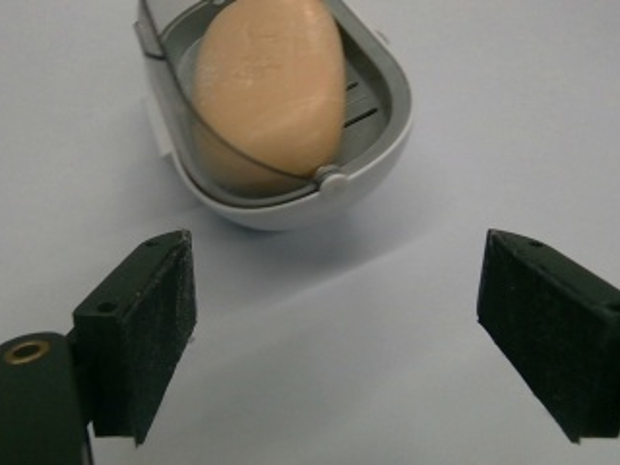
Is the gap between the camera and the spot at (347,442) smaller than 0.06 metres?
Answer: no
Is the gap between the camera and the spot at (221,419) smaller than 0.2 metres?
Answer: yes
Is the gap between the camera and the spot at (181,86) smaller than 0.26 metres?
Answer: yes
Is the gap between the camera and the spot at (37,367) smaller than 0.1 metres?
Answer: yes
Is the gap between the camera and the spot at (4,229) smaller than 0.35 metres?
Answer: yes
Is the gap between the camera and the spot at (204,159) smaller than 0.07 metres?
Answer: no
